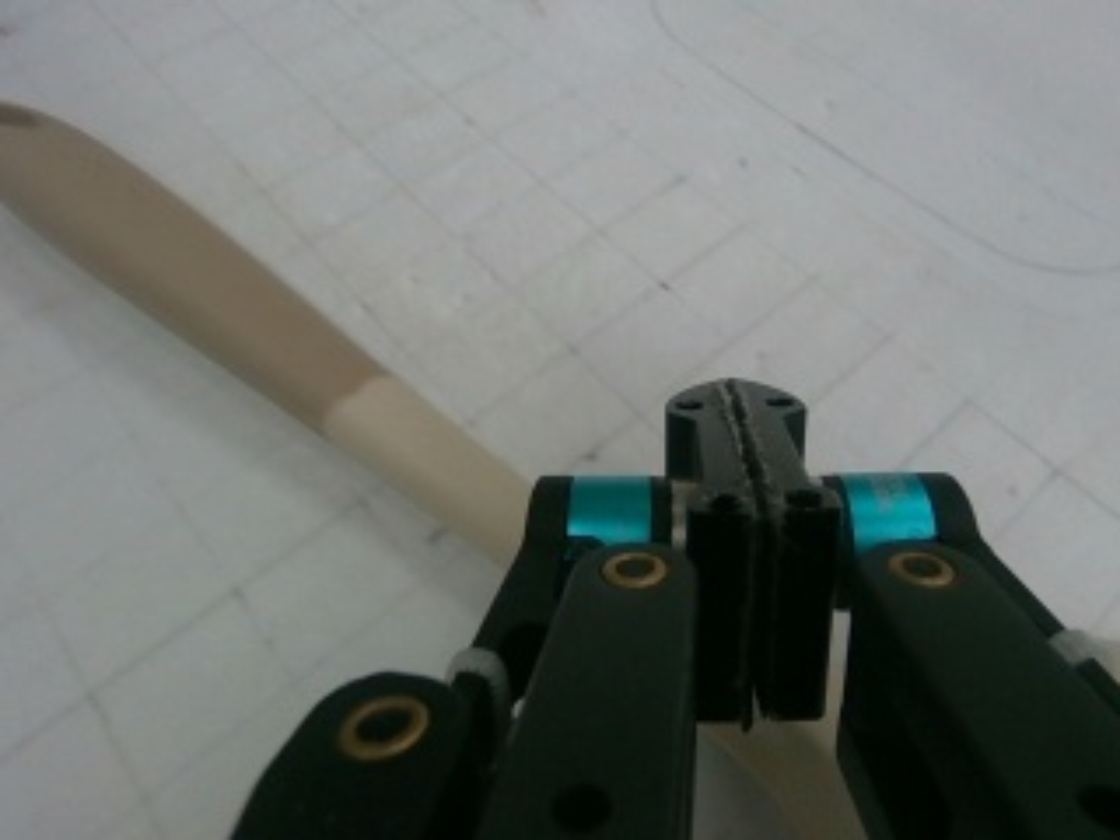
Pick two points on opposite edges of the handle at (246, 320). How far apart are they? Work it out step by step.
Physical size ≈ 1.9 cm
Edges: (217, 361), (276, 278)
Size in pixels = √((276 - 217)² + (361 - 278)²) = 102 px
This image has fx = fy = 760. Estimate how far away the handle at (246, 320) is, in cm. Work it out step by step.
Depth = focal length × physical size / size in pixels = 760 × 1.9 / 102 = 14.2 cm
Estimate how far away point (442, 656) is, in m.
0.118
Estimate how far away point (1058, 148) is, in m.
0.176
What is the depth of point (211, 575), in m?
0.124
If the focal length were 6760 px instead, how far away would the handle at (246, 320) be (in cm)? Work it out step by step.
Depth = focal length × physical size / size in pixels = 6760 × 1.9 / 102 = 125.9 cm
